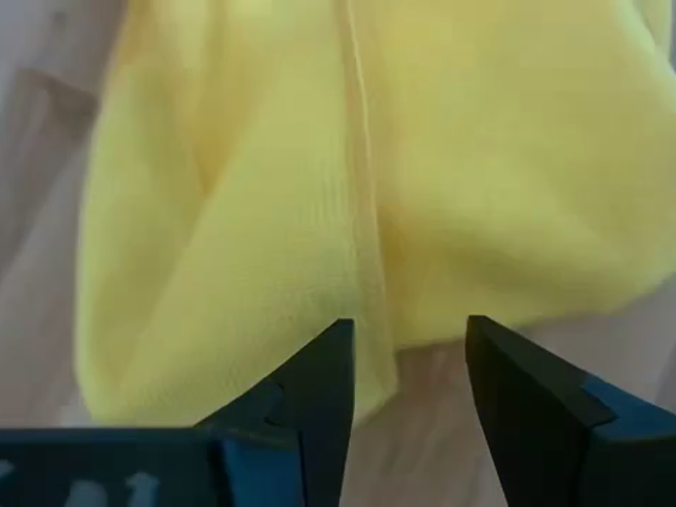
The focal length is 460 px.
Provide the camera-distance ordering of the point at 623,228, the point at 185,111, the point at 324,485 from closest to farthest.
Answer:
the point at 324,485 → the point at 623,228 → the point at 185,111

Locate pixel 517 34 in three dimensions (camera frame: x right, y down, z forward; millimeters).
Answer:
(50, -61, 124)

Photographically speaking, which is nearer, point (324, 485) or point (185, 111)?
point (324, 485)

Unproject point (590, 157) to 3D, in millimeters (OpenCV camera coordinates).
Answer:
(66, -25, 114)

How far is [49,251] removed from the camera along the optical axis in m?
0.169

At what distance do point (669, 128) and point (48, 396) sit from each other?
0.672 ft

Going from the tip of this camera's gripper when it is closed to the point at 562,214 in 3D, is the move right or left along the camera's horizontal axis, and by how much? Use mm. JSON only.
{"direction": "right", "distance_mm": 41}

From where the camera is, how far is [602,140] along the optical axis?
11.4 centimetres

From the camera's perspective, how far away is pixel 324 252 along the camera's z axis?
0.388ft

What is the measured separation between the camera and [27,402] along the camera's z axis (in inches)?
6.32

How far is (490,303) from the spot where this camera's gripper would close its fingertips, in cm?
3.3

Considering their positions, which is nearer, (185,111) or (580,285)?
(580,285)

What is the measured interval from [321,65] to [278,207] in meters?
0.043

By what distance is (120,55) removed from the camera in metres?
0.168

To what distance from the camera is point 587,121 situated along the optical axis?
116 millimetres

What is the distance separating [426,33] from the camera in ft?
0.429

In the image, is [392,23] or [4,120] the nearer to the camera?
[392,23]

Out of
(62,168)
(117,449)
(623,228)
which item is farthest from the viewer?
(62,168)

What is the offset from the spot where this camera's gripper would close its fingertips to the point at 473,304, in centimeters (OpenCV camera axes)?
(2.2, -0.6, 1.9)

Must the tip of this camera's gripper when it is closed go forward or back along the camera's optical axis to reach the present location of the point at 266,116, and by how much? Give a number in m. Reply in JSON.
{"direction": "forward", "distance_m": 0.023}

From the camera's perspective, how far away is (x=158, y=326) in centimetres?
13.7

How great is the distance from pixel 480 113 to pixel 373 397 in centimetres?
8.3

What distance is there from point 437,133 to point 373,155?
0.019 m

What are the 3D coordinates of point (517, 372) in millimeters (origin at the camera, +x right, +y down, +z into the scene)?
(30, 20, 75)

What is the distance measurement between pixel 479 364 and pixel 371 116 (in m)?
0.073

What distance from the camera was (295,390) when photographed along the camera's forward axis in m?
0.069

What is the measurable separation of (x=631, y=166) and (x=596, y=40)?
3.6 centimetres
